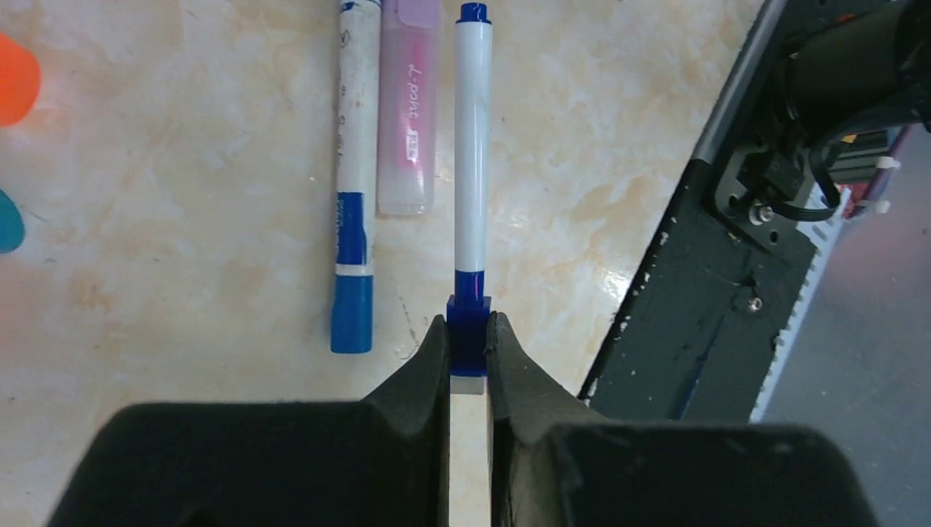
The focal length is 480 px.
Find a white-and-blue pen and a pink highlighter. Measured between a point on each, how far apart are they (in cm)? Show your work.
White-and-blue pen: pixel (357, 139), depth ≈ 18.2 cm
Pink highlighter: pixel (405, 132), depth ≈ 18.9 cm
Offset in the image plane ≈ 1.8 cm
Depth offset = 18.9 − 18.2 = 0.7 cm
Straight-line distance = √(offset in the image plane² + depth offset²) = √(1.8² + 0.7²) = 1.9 cm
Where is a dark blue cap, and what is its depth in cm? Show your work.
Pixel: (350, 324)
Edges: (351, 276), (351, 352)
Span in the image = 352 − 276 = 76 px
Real span ≈ 3.0 cm
Distance = focal length × real span ÷ span in the image = 480 × 3.0 ÷ 76 = 18.9 cm
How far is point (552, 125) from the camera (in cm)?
23.0
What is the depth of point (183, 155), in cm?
17.2
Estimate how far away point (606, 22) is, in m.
0.24
